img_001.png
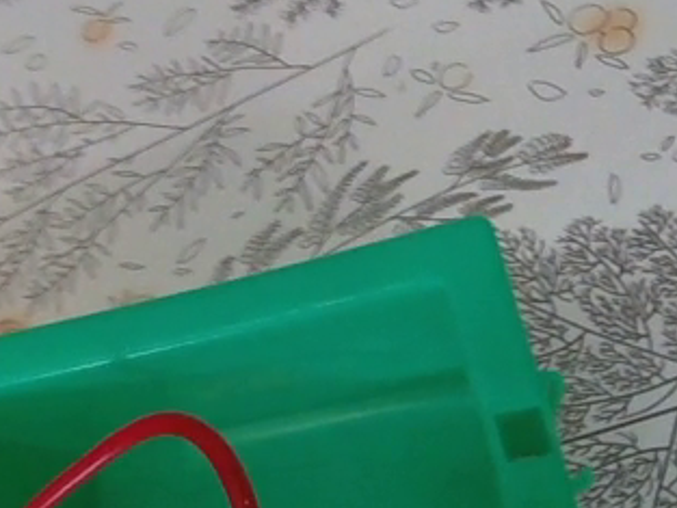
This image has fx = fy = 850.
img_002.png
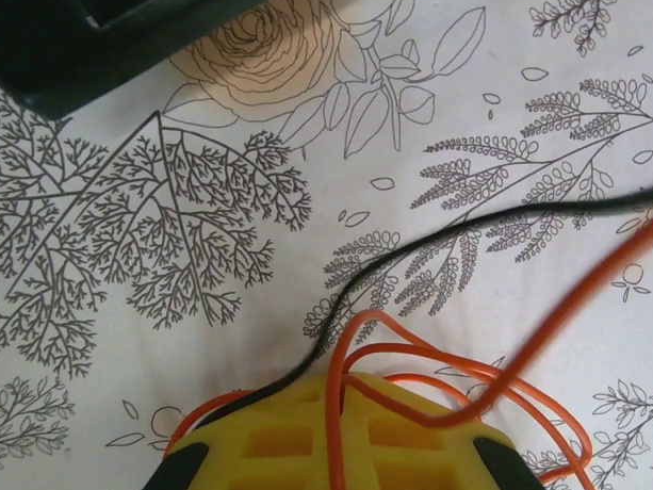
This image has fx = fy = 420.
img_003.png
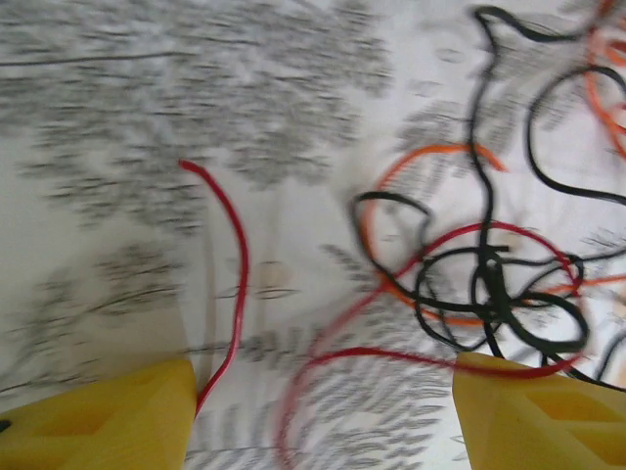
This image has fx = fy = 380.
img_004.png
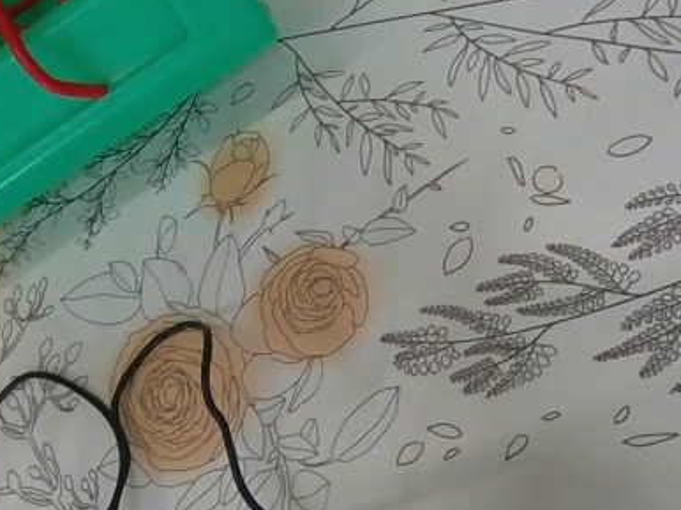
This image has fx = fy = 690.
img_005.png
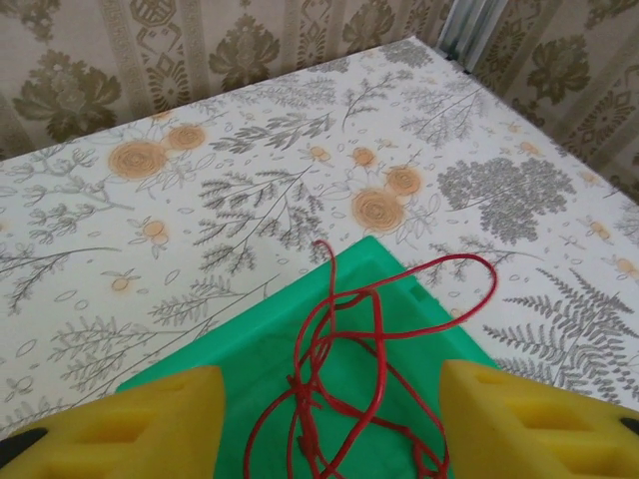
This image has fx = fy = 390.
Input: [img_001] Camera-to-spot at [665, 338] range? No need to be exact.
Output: approximately 201 millimeters
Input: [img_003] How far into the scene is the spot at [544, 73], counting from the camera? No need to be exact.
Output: approximately 107 millimeters
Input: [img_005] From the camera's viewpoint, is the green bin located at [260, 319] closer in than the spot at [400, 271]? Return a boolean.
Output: true
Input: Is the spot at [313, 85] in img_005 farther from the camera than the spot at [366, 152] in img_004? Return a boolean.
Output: true
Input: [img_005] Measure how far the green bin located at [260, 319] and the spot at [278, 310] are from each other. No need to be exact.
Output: approximately 8 millimeters
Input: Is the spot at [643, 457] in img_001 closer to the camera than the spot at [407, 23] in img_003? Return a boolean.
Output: false
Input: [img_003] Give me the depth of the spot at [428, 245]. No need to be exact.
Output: approximately 107 millimeters
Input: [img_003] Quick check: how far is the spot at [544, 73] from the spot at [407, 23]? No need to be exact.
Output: approximately 45 millimeters
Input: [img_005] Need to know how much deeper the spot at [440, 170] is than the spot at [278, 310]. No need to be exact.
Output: approximately 175 millimeters
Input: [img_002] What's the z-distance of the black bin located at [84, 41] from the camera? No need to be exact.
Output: approximately 56 millimeters
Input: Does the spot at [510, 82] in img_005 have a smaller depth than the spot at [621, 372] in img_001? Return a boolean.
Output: false
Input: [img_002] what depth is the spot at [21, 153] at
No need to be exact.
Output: approximately 86 millimeters
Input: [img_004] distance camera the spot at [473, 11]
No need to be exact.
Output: approximately 157 millimeters
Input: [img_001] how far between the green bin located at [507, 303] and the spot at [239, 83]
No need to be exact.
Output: approximately 140 millimeters
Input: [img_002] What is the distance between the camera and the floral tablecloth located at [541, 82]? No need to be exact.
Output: approximately 101 millimeters
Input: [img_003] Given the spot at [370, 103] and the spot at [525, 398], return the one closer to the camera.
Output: the spot at [525, 398]
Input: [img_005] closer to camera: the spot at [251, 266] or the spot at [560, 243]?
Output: the spot at [251, 266]
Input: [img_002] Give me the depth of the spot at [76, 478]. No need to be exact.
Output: approximately 89 millimeters
